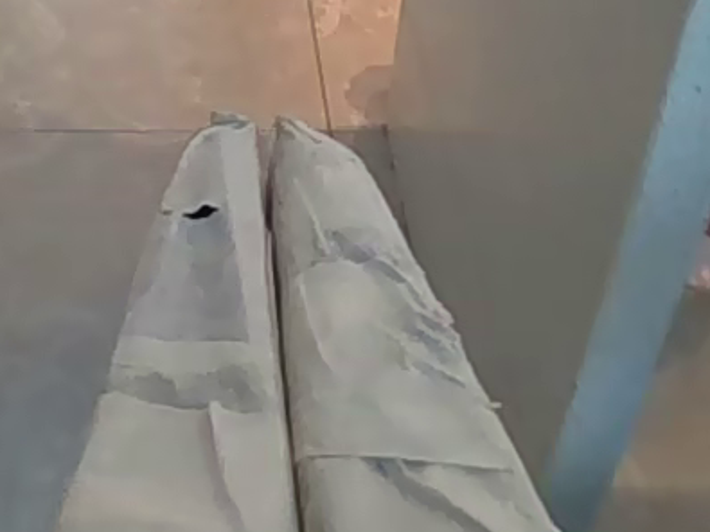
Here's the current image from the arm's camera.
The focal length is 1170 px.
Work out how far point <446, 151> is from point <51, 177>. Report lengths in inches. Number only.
17.0
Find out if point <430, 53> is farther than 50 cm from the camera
yes
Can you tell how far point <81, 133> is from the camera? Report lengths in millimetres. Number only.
1246
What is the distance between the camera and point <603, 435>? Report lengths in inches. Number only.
28.0
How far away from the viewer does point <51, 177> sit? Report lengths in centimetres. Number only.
118.7
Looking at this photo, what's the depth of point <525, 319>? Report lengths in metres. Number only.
0.770
